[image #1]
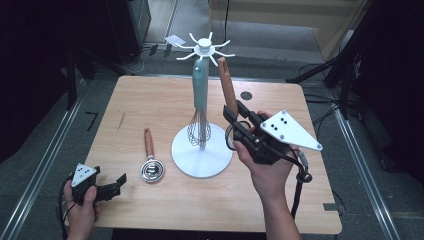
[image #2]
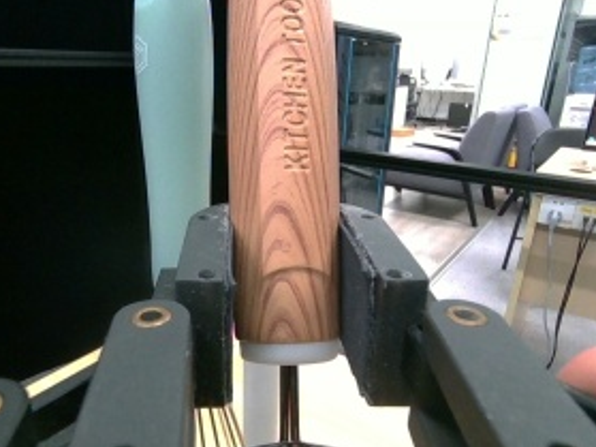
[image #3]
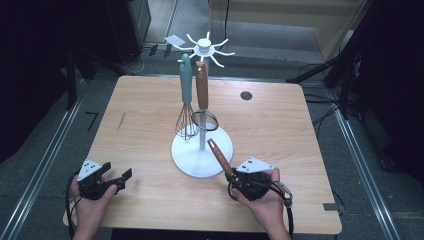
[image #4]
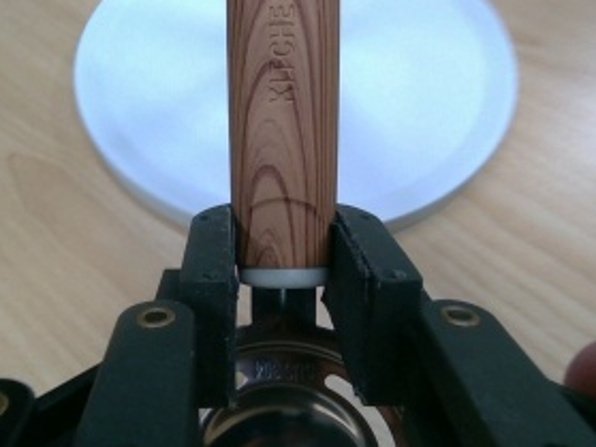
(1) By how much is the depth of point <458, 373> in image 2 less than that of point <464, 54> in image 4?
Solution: 6.5 in
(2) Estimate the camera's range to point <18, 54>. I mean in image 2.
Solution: 38.3 in
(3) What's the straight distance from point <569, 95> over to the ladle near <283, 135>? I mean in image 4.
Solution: 7.7 in
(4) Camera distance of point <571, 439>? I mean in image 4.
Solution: 2.1 in
